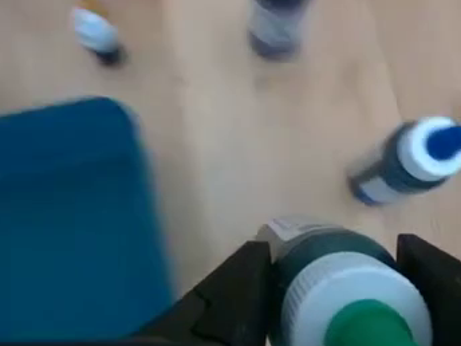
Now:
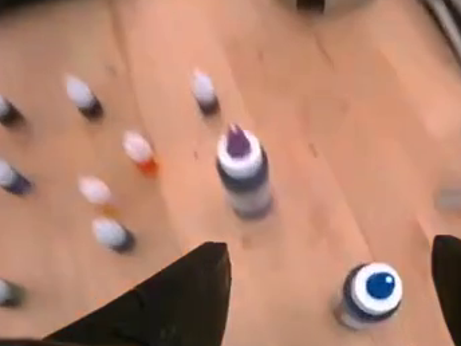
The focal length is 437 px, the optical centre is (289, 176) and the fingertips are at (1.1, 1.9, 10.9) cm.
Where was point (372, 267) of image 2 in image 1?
[437, 122]
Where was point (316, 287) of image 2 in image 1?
[333, 151]
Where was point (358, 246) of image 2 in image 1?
[390, 115]
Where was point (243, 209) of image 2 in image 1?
[270, 38]
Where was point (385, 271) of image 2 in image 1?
[456, 127]
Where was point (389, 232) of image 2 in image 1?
[428, 107]
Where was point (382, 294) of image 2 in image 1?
[445, 154]
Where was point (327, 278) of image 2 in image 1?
[348, 144]
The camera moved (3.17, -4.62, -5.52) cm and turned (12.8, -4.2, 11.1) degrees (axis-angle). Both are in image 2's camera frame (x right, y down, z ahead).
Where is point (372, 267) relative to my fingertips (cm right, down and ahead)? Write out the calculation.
In image 1: (437, 122)
Lens distortion: small
Without the rotation = (437, 122) rotated by (-12.8, 4.2, -11.1) degrees = (468, 188)
Parallax in x = 468 - 372 = 96 px
Pixels from centre = 468 - 289 = 179 px
Depth = (focal length * move right - pixels from centre * move ahead) / parallax = (437 * 3.17 - 179 * (-5.52)) / 96 = (1385.29 - (-988.08)) / 96 = 2373.37 / 96 = 24.7 cm
Right of the camera = (x - centre x) * depth / focal length = (372 - 289) * 24.7 / 437 = 4.7 cm
Down from the camera = (y - centre y) * depth / focal length = (267 - 176) * 24.7 / 437 = 5.1 cm
From the fingertips = (right, down, depth) - fingertips = (4.7, 5.1, 24.7) - (1.1, 1.9, 10.9) = (3.6, 3.2, 13.8) cm
Would the fingertips close on that exact spot? no
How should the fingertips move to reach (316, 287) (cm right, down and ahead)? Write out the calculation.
In image 1: (333, 151)
Lens distortion: small
Without the rotation = (333, 151) rotated by (-12.8, 4.2, -11.1) degrees = (370, 238)
Parallax in x = 370 - 316 = 54 px
Pixels from centre = 370 - 289 = 81 px
Depth = (focal length * move right - pixels from centre * move ahead) / parallax = (437 * 3.17 - 81 * (-5.52)) / 54 = (1385.29 - (-447.12)) / 54 = 1832.41 / 54 = 33.9 cm
Right of the camera = (x - centre x) * depth / focal length = (316 - 289) * 33.9 / 437 = 2.1 cm
Down from the camera = (y - centre y) * depth / focal length = (287 - 176) * 33.9 / 437 = 8.6 cm
From the fingertips = (right, down, depth) - fingertips = (2.1, 8.6, 33.9) - (1.1, 1.9, 10.9) = (1.0, 6.7, 23.0) cm
Would the fingertips close on that exact spot? no
